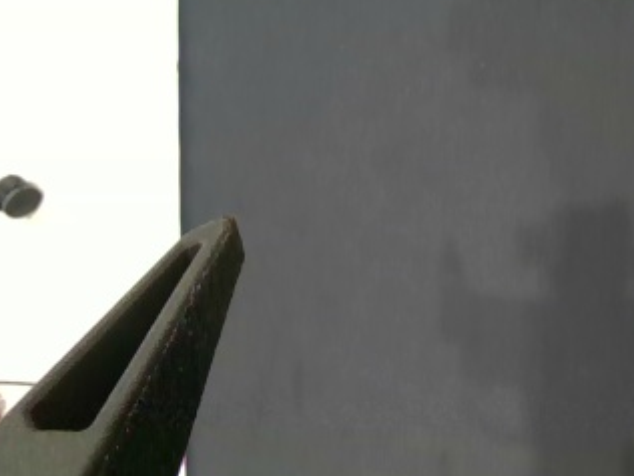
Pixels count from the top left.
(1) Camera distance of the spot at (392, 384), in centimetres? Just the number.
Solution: 38.3
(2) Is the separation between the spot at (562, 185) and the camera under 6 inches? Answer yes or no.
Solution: No
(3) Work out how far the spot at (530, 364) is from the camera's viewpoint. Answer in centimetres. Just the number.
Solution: 34.8
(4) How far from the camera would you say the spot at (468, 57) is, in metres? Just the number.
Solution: 0.349
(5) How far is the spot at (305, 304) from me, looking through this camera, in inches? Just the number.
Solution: 15.8
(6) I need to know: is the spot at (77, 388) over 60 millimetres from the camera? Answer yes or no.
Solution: Yes
